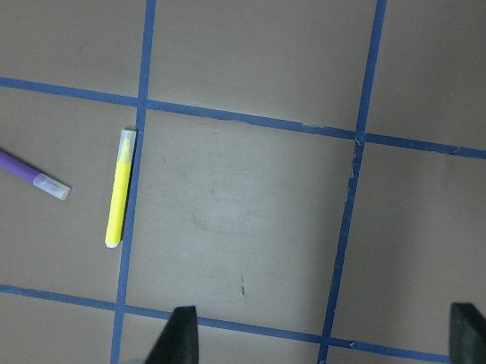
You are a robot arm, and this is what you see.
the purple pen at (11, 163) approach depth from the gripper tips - 29.8 centimetres
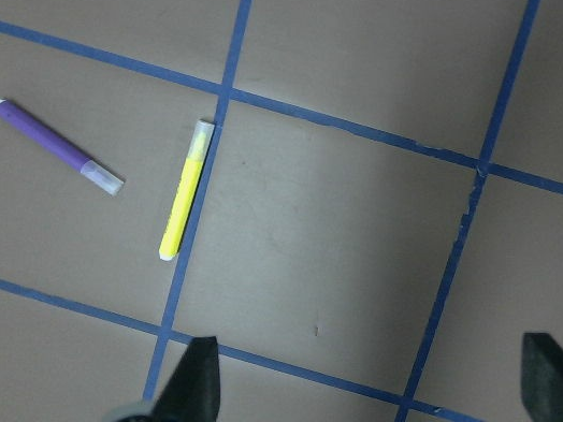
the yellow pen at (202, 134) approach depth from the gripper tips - 29.1 centimetres
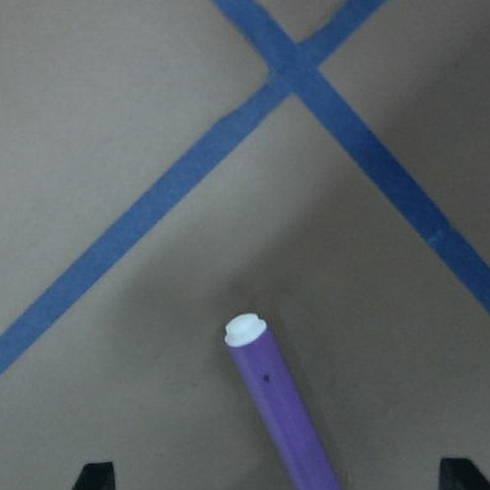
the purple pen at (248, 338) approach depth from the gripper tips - 3.5 centimetres
